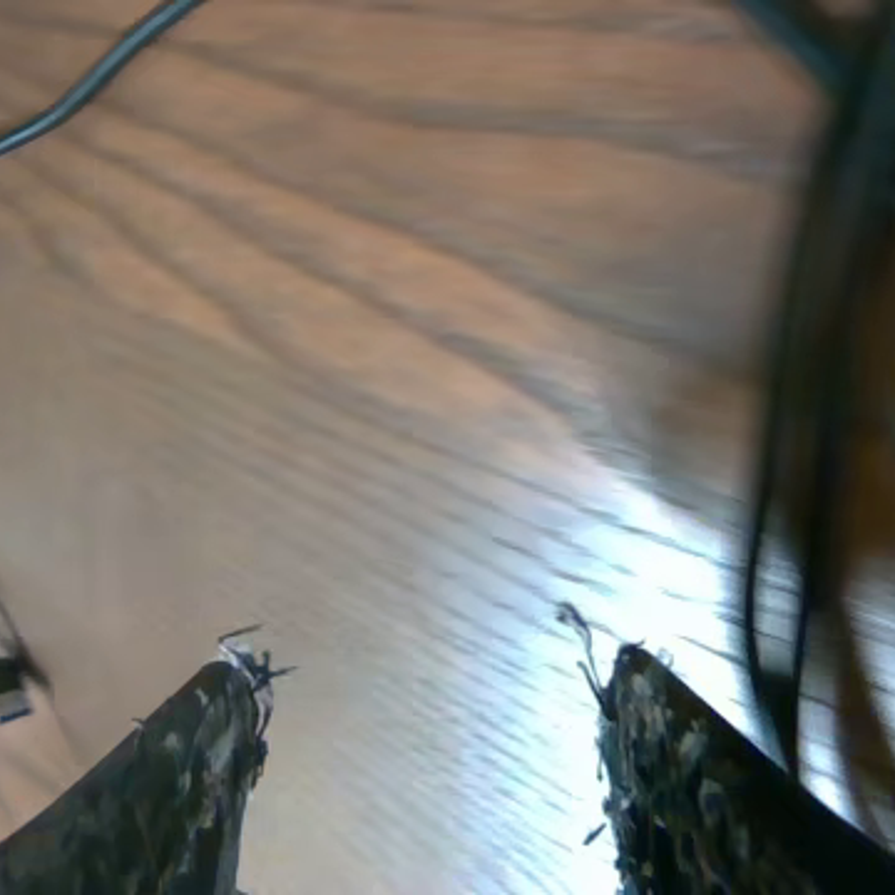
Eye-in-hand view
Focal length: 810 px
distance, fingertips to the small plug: 25 centimetres
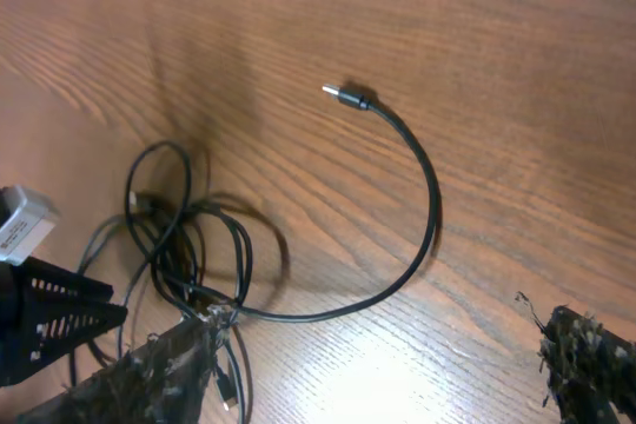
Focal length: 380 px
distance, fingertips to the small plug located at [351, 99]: 21 centimetres
